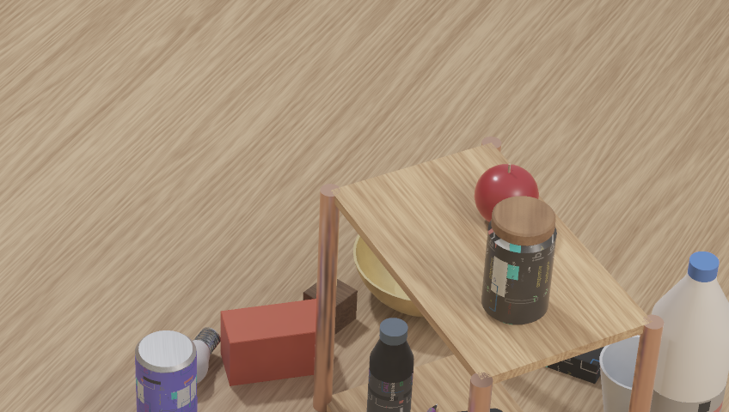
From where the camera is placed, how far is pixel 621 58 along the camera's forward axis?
3174 millimetres

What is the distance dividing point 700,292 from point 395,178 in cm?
33.8

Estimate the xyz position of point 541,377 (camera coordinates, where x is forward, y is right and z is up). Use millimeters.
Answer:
(2678, 202, -196)

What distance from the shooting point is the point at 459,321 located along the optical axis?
2.283 meters

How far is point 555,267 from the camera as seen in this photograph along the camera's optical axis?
2351 millimetres

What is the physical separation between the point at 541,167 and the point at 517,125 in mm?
91

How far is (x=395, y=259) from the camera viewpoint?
7.713 ft

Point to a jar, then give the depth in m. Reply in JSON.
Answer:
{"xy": [519, 260], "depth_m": 2.222}

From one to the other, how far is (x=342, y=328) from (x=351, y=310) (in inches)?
0.93

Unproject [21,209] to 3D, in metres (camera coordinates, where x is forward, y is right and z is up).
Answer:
(2.877, -0.420, -0.004)

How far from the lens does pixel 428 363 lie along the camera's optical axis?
105.23 inches

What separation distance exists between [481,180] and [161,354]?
40.5 centimetres

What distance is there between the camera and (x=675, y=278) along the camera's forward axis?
2.822 metres

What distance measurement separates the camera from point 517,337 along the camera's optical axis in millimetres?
2267

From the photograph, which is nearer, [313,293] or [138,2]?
[313,293]

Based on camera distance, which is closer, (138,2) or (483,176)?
(483,176)

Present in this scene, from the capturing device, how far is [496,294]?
2.259 meters
